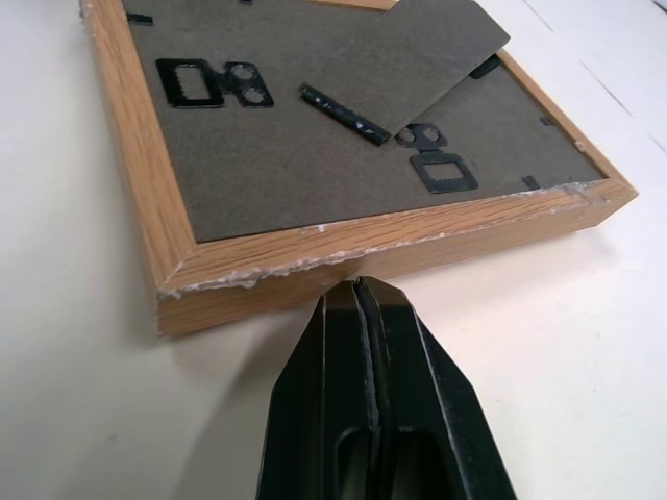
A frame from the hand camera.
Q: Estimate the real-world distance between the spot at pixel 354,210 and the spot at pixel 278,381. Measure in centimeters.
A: Approximately 4.7 cm.
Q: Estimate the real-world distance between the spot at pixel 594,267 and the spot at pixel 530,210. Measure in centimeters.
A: Approximately 6.7 cm.
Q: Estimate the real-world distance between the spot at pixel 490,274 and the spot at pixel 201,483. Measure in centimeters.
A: Approximately 11.1 cm.
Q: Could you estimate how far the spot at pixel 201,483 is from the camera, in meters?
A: Its depth is about 0.082 m.
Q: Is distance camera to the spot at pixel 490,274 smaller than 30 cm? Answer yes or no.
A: yes
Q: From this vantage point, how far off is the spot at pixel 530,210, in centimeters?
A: Its depth is about 12.1 cm.
